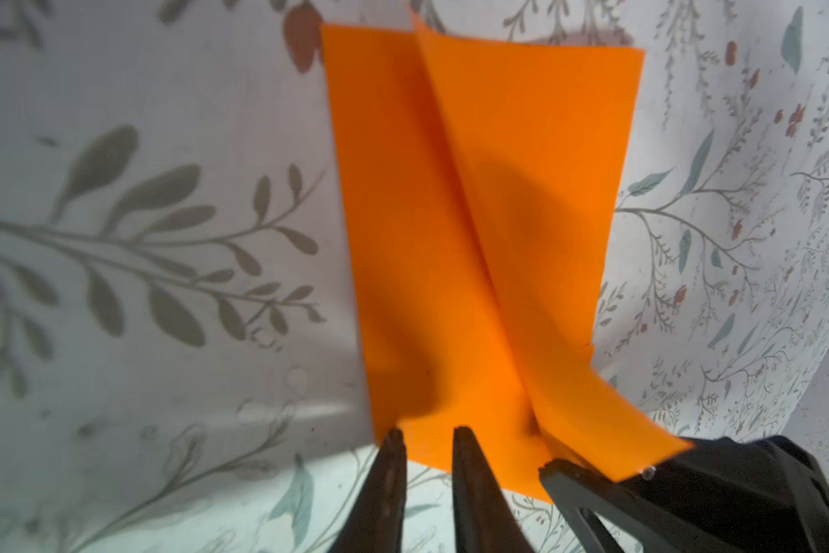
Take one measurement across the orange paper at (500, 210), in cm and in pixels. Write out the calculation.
Physical span ~ 16.2 cm
Endpoints: (481, 41), (534, 496)
Span in pixels = sqrt((534 - 481)**2 + (496 - 41)**2) = 458 px
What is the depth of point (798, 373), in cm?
40.2
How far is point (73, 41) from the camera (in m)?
0.047
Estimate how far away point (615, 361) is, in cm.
15.9
